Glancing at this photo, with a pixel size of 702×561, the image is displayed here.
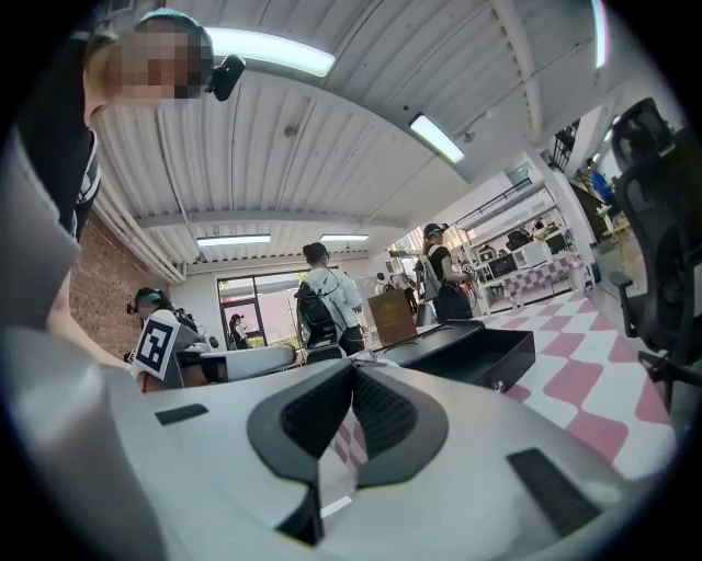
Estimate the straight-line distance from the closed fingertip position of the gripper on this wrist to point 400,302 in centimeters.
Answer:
60.3

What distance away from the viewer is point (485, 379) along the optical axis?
164mm

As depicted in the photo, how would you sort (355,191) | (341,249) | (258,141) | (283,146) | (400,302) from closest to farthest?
(400,302) → (258,141) → (283,146) → (355,191) → (341,249)

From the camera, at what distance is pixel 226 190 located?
1.819 m

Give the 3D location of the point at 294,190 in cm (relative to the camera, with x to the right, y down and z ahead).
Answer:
(-88.1, -134.1, 231.8)

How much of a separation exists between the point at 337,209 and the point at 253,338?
3.728 metres

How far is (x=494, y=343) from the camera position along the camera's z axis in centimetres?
27.0

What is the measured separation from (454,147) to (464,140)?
0.638ft

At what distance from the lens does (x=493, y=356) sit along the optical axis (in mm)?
262

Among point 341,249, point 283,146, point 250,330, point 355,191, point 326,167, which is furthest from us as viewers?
point 341,249

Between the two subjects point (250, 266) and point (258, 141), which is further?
point (250, 266)

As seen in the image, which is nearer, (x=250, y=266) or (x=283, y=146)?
(x=283, y=146)

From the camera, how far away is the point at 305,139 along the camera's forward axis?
157.3 cm

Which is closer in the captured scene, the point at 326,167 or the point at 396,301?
the point at 396,301

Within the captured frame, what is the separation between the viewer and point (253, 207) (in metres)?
2.354

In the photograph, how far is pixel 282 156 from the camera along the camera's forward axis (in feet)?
5.554

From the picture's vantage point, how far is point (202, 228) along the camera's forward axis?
7.381 ft

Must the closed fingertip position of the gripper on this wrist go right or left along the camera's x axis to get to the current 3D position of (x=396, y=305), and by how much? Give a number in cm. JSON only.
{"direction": "right", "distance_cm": 19.4}

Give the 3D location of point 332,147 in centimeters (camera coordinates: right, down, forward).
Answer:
(-23.7, -164.6, 178.6)

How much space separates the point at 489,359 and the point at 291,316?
460.8cm

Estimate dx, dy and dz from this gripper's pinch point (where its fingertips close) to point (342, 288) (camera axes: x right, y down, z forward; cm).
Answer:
(-5.5, 3.1, 104.7)

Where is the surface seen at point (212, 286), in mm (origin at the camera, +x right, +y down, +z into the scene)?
(-3505, 246, 3451)

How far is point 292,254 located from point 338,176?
282.6cm

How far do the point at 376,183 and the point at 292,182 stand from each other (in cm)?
143.4

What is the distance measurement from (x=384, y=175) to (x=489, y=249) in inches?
94.27

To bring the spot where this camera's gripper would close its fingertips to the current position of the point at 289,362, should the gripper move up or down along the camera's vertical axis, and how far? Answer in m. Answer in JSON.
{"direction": "down", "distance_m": 0.046}

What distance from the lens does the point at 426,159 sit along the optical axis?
228.8 centimetres
